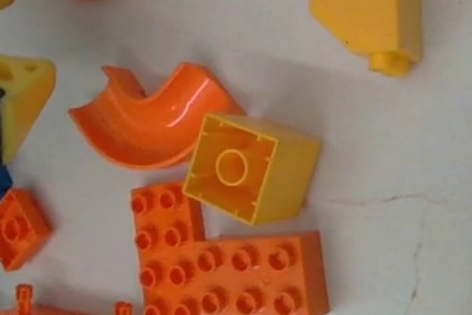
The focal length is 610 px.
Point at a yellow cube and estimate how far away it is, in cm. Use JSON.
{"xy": [250, 169], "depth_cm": 21.4}
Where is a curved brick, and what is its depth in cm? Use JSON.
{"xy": [155, 115], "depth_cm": 27.2}
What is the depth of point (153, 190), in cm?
27.2
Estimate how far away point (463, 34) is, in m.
0.215
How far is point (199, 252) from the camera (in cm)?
24.2
